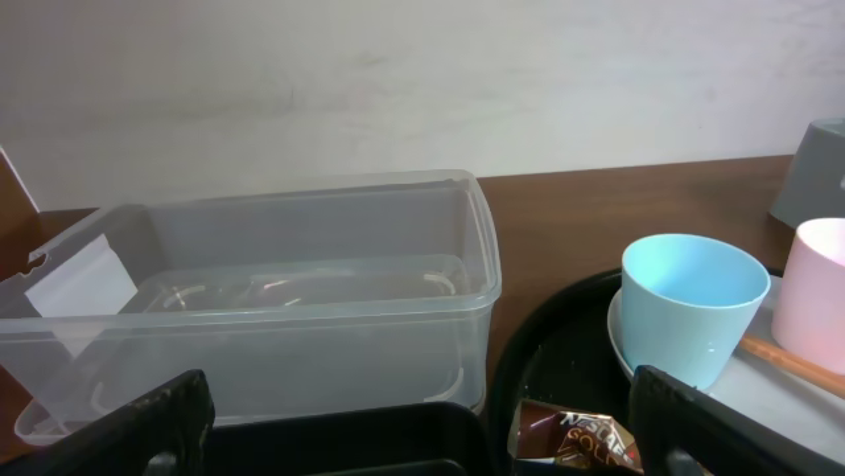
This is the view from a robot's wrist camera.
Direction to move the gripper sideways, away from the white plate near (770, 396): left.
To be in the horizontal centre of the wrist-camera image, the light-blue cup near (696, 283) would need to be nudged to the left.
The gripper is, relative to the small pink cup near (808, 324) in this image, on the left.
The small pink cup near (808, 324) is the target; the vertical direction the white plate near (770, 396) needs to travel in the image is up.
